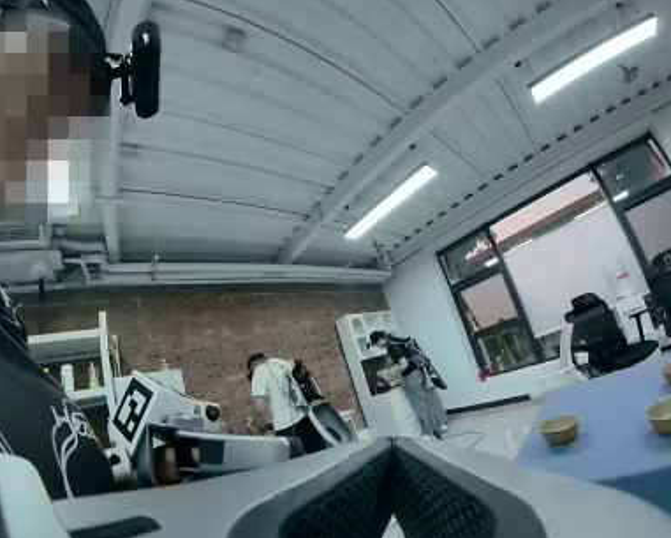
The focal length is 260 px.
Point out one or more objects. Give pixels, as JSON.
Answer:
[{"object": "bowls", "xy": [670, 415]}]

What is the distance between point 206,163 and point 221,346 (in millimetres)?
1758

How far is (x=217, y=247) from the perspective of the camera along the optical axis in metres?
3.052

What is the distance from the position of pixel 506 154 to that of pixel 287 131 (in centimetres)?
238.8

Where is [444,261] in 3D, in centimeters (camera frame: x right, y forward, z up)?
(171.6, 399.0, 14.3)

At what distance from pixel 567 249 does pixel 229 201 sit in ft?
12.715

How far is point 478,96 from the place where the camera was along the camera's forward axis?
1861mm

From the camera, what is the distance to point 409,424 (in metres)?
2.811

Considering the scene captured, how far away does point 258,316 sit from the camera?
311.9 centimetres

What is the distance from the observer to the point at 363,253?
4241mm

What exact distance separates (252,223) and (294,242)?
56.4 centimetres

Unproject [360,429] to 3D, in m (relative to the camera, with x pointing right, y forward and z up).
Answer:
(0.249, 3.044, -2.053)

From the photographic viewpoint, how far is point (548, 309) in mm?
2700

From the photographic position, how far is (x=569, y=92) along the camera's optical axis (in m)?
1.730

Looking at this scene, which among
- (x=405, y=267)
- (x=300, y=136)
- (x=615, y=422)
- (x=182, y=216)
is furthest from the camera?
(x=405, y=267)

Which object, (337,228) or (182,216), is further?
(337,228)

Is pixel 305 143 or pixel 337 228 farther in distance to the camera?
pixel 337 228

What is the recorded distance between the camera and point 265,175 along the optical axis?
231.7cm
